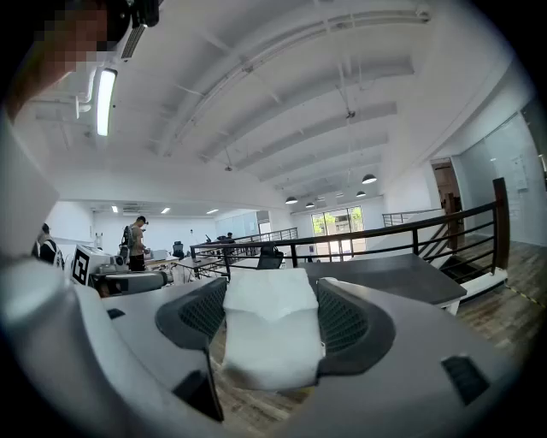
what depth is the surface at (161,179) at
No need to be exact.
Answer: 2.72 metres
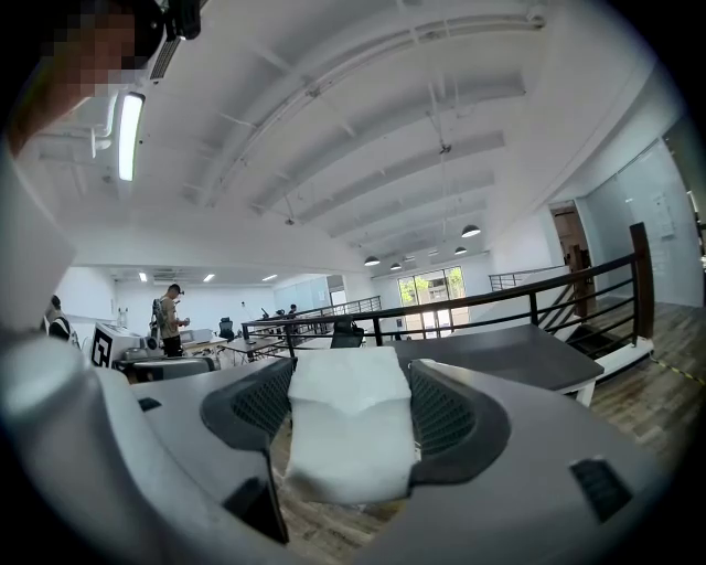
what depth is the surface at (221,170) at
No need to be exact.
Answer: 1.99 metres
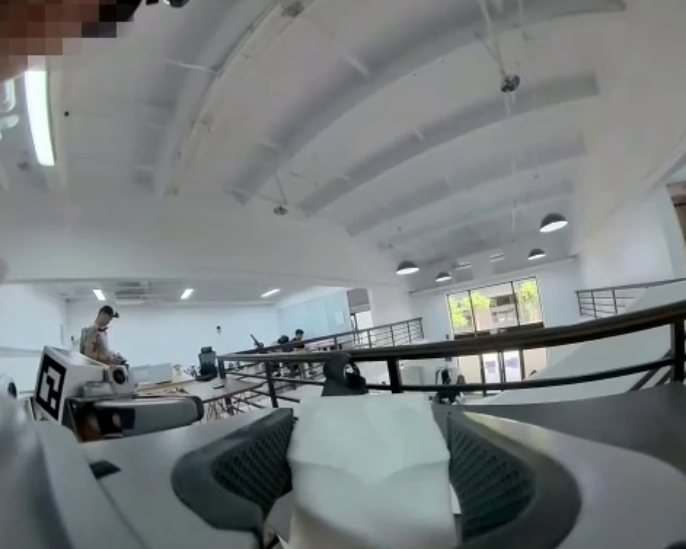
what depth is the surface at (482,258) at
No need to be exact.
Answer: 6.14 metres
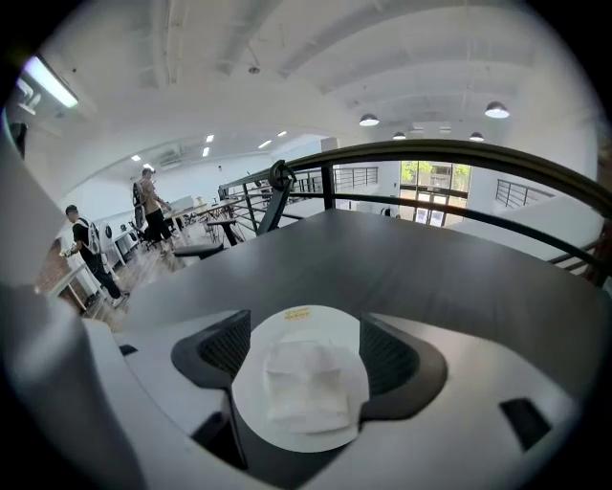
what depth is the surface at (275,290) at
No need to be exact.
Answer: 0.24 metres
